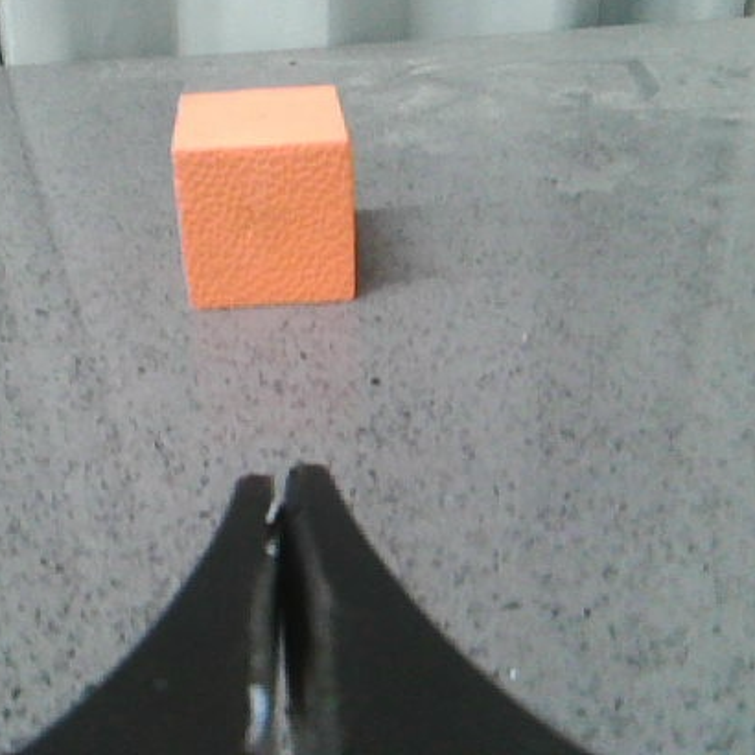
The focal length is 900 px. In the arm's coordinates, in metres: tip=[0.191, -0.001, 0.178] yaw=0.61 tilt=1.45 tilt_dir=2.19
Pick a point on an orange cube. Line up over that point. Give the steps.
Orange cube: pixel (262, 155)
Spot straight below the gripper: below the picture
Error right in the picture ≈ -0.010 m
Error up in the picture ≈ 0.194 m
Picture right, in the arm's axes = (cos(yaw), sin(yaw)) = (cos(0.61), sin(0.61)) = (0.820, 0.573)
Picture up, in the arm's axes = (-sin(yaw), cos(yaw)) = (-0.573, 0.820)
Move = error right × picture right + error up × picture up = -0.010 × (0.820, 0.573) + 0.194 × (-0.573, 0.820) = (-0.119, 0.153) m
Goal = tip + move = (0.191, -0.001) + (-0.119, 0.153) = (0.072, 0.152) m
Length of the move = √((-0.119)² + 0.153²) = 0.194 m
Lined up before the move (within 0.02 m)? 0.194 ≥ 0.02, so no
